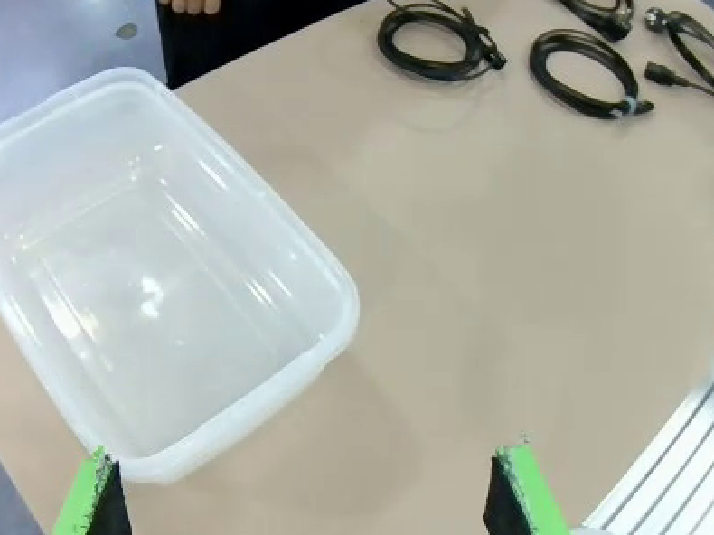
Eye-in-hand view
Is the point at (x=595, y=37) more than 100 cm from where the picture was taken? no
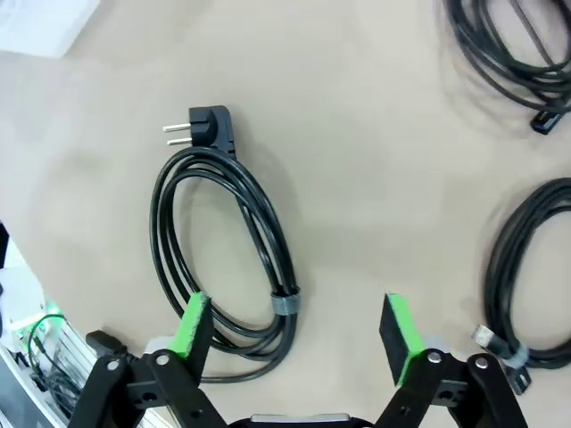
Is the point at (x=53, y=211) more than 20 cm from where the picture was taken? yes
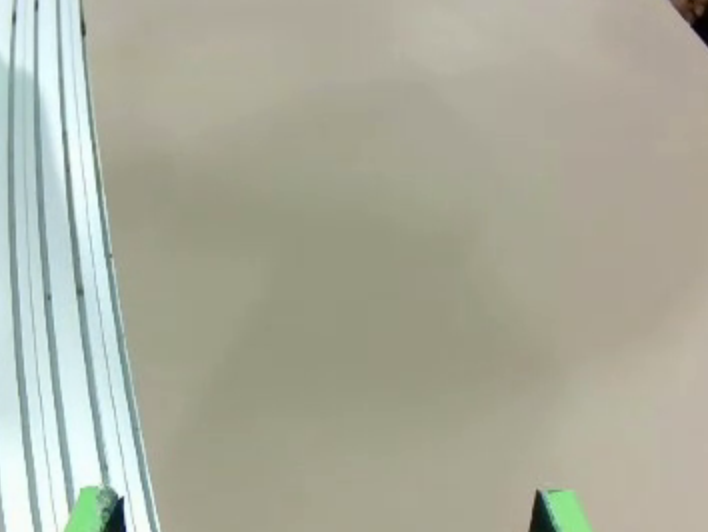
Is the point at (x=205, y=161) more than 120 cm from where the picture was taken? no
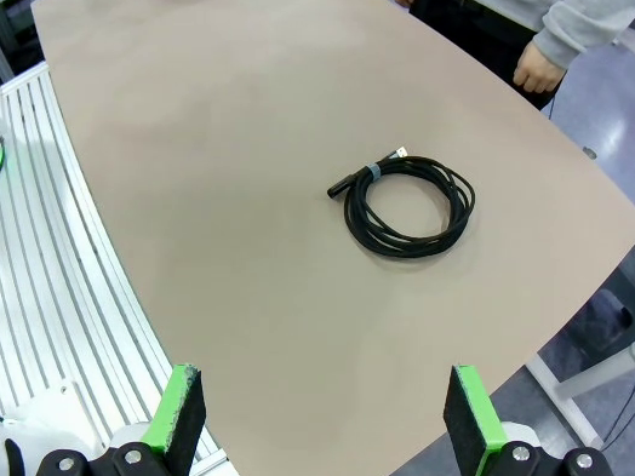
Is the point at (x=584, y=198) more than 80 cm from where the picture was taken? no
